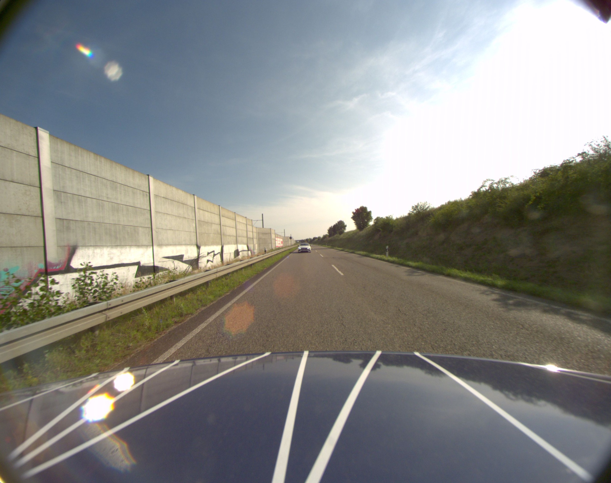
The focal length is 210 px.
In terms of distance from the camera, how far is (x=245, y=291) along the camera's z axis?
7.62 m

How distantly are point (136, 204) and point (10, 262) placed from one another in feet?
18.3

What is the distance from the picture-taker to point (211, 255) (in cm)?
1964

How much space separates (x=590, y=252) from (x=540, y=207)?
2.62 metres

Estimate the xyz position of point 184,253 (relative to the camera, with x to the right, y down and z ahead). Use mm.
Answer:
(-8769, 701, 15424)

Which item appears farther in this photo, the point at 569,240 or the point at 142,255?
the point at 142,255

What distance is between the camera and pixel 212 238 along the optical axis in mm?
20154

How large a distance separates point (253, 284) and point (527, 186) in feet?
52.3

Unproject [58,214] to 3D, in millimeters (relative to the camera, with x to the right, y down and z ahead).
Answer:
(-9002, -1062, 7779)

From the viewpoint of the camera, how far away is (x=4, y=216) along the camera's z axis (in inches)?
251

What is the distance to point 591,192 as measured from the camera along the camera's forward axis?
27.0 feet

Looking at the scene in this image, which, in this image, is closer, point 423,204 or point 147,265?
point 147,265

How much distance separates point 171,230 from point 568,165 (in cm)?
2072

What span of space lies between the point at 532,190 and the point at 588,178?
4.21m

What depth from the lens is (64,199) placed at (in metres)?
7.99

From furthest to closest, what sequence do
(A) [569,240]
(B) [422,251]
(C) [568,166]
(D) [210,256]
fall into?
(D) [210,256] > (B) [422,251] > (C) [568,166] > (A) [569,240]

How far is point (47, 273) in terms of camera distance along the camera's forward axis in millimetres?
7283

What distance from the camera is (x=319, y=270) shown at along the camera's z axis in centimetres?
1197

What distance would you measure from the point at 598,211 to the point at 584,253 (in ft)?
7.76

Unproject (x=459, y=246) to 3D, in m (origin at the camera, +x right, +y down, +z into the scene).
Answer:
(9.62, 0.15, 13.50)

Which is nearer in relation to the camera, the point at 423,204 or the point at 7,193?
the point at 7,193

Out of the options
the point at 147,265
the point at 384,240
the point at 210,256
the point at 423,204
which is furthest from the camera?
the point at 384,240

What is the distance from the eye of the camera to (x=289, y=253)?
29158 mm
